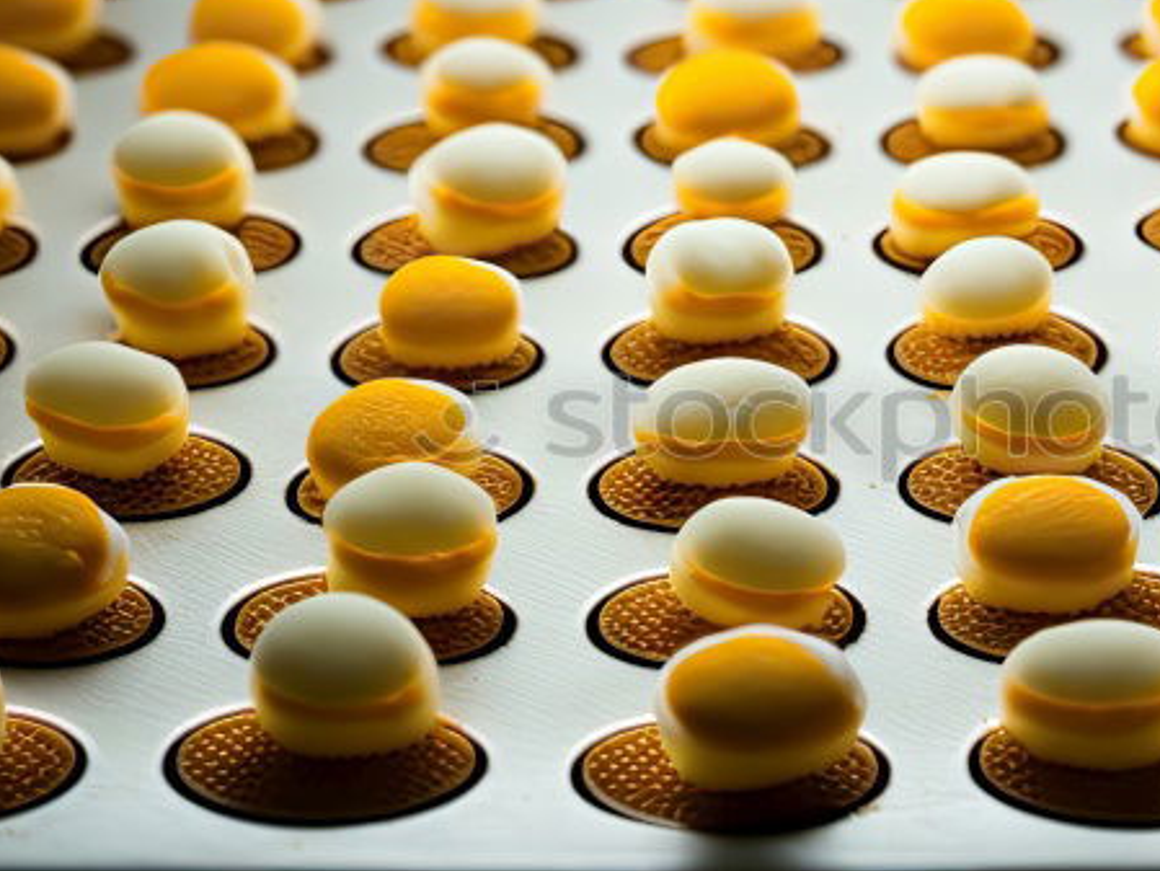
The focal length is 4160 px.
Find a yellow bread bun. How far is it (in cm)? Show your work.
Location: (755, 709)
Edges: (657, 719), (861, 696)
Apparent span = √((861 - 657)² + (719 - 696)²) = 205 px
Actual span ≈ 4.1 cm
Depth = focal length × actual span / apparent span = 4160 × 4.1 / 205 = 83.2 cm
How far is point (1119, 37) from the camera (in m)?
1.18
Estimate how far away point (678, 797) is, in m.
0.83
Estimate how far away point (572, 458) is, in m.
0.96
